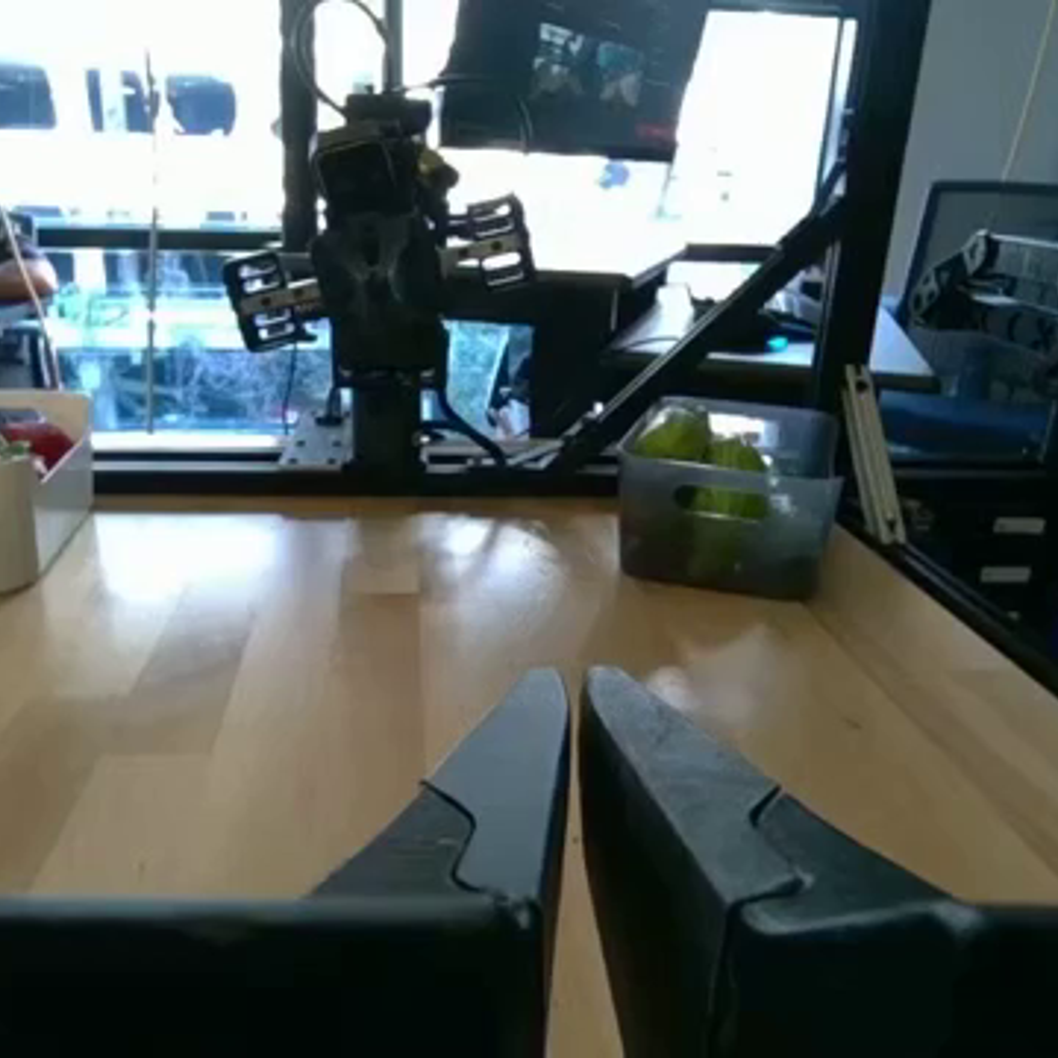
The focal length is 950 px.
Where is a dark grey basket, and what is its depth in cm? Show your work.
Location: (753, 556)
Edges: (622, 485), (836, 509)
Span in pixels = √((836 − 622)² + (509 − 485)²) = 215 px
Physical span ≈ 13.0 cm
Depth = focal length × physical span / span in pixels = 950 × 13.0 / 215 = 57.4 cm
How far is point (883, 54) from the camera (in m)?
0.678
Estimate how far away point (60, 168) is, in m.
3.266
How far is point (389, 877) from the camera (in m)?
0.059
